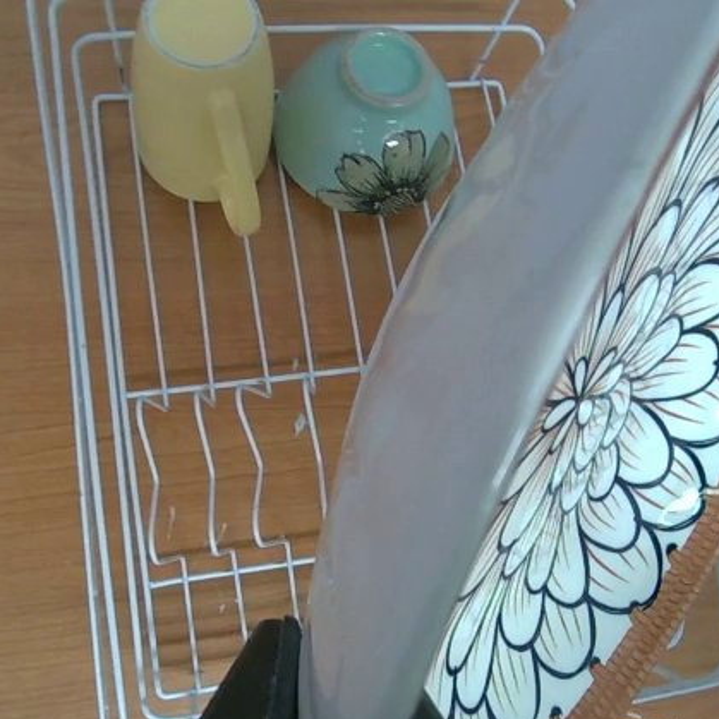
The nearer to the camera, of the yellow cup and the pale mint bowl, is the yellow cup.
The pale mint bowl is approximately 4.1 inches in width.
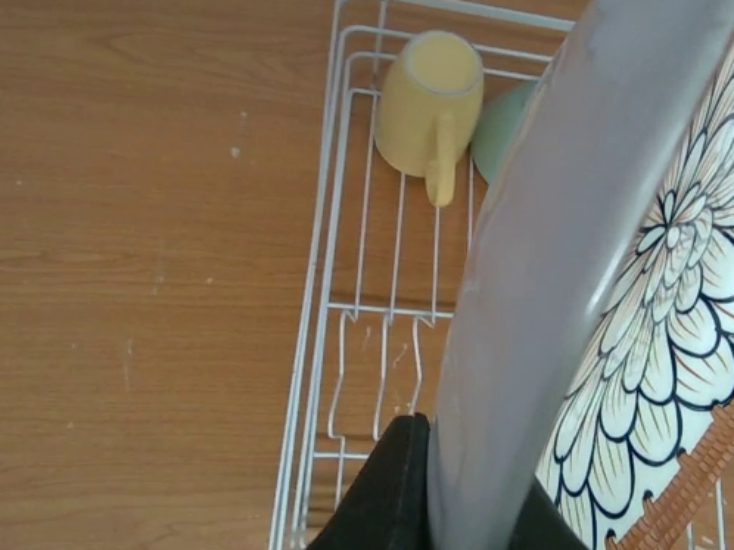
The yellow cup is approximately 2.9 inches in width.
